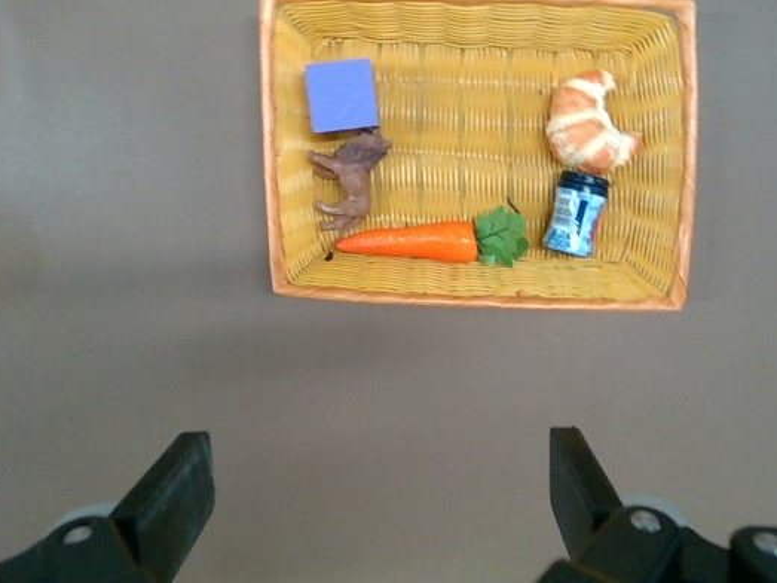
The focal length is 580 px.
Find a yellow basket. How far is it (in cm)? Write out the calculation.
Location: (468, 63)
Opposite edges: (265, 144), (696, 153)
Apparent span = sqrt((696 - 265)^2 + (153 - 144)^2) = 431 px
Actual span: about 39.5 cm
Distance = focal length * actual span / apparent span = 580 * 39.5 / 431 = 53.2 cm
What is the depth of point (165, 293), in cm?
60.7
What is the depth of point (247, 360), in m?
0.61
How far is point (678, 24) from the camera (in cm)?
51.6
